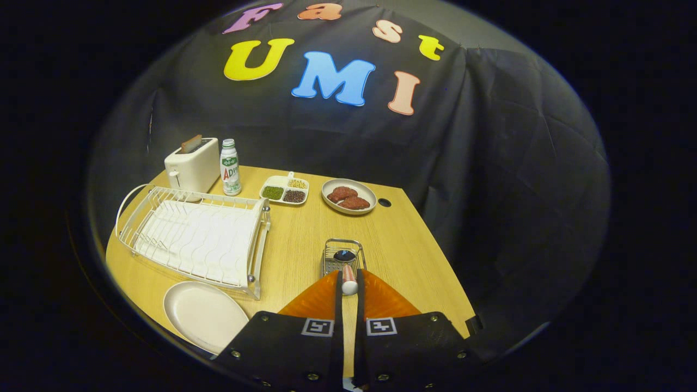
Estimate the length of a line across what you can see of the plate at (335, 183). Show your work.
Real size ≈ 20.4 cm
Edges: (321, 187), (375, 205)
Apparent size = √((375 − 321)² + (205 − 187)²) = 57 px
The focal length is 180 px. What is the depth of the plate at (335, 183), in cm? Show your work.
Distance = focal length × real size ÷ apparent size = 180 × 20.4 ÷ 57 = 64.4 cm
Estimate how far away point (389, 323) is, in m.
0.064
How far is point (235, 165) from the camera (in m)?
0.432
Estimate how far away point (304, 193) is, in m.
0.579
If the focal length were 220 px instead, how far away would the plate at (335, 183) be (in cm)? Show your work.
Distance = focal length × real size ÷ apparent size = 220 × 20.4 ÷ 57 = 78.7 cm
